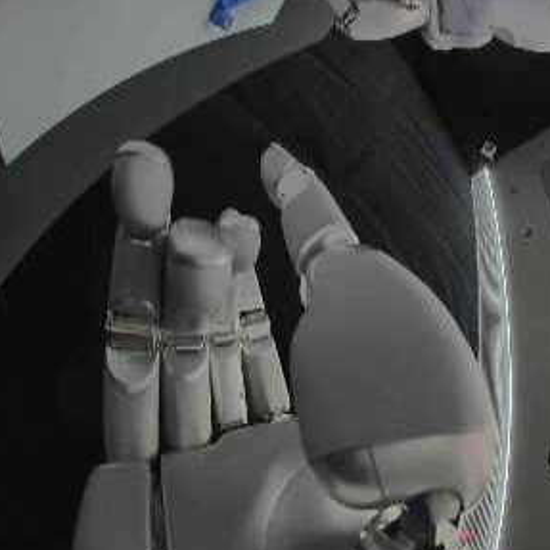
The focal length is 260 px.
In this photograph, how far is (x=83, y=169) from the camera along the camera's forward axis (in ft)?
0.811

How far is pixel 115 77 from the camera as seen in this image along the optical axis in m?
0.187

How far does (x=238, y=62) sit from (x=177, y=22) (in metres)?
0.243

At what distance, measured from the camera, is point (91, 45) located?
138 mm

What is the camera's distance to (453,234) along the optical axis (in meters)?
1.682

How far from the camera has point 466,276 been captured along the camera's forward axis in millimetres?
1656

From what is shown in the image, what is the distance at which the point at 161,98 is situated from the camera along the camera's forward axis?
29.7 cm

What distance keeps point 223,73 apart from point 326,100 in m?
1.062

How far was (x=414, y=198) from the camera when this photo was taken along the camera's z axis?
1468 millimetres

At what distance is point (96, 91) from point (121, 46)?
0.127ft

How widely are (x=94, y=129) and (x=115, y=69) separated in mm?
72

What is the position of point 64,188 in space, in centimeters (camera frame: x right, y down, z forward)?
(-24.3, -7.7, 23.5)

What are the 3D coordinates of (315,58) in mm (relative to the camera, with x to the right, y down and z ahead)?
(222, -1007, 1284)

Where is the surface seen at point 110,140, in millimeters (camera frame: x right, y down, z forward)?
(-201, -128, 262)

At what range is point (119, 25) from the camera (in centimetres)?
14.7

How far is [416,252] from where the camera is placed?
1328 millimetres
